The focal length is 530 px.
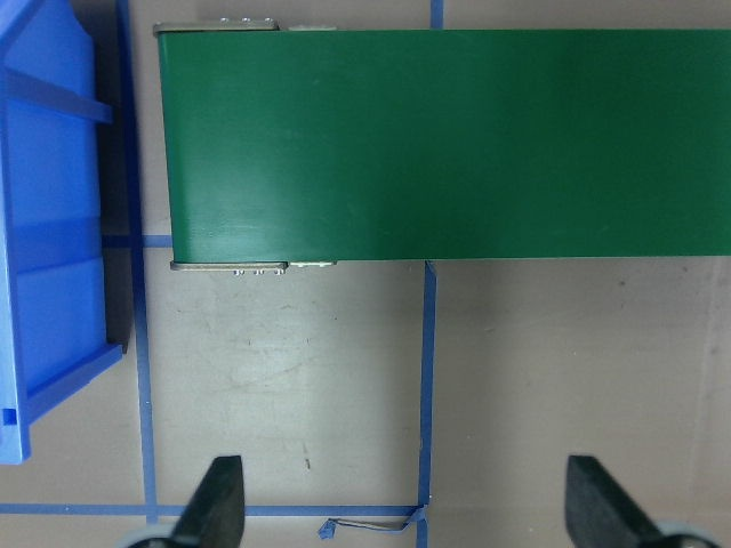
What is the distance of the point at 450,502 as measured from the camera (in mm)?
470

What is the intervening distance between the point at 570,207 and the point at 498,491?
26.2 cm

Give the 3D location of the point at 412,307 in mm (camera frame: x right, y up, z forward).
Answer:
(37, -26, 441)

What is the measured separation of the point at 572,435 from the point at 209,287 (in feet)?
1.103

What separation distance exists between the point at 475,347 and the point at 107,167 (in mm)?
333

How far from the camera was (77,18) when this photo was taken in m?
0.402

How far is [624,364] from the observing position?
453 mm

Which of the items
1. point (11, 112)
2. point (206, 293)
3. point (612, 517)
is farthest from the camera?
point (206, 293)

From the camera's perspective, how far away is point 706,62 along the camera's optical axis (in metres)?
0.349

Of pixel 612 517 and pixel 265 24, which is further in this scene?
pixel 265 24

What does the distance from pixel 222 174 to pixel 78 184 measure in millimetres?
115

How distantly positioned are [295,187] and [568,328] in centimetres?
25.7

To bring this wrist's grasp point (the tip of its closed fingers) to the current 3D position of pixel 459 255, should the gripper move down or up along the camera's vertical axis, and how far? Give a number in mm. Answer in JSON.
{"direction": "up", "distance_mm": 72}

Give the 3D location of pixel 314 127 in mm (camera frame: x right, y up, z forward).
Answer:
(-36, 99, 352)

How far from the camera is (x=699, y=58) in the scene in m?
0.348

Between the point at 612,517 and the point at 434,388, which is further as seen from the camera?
the point at 434,388

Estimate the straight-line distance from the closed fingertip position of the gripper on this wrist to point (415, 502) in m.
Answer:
0.342

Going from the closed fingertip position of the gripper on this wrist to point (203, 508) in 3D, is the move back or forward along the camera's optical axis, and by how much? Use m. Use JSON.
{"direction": "back", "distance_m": 0.044}

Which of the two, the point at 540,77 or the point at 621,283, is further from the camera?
the point at 621,283

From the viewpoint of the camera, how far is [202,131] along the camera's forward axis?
0.351m

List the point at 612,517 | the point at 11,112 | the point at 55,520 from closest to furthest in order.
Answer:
the point at 612,517 → the point at 11,112 → the point at 55,520

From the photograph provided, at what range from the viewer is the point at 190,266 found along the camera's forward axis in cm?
36.1

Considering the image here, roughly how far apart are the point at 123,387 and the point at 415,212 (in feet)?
0.949

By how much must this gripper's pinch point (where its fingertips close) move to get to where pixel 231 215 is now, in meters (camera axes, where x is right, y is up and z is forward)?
(-0.105, 0.099, 0.199)

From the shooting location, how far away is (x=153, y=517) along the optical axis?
0.467 m

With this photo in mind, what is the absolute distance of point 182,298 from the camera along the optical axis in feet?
1.434

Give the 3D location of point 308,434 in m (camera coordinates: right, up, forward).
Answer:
(-0.051, -0.137, 0.458)
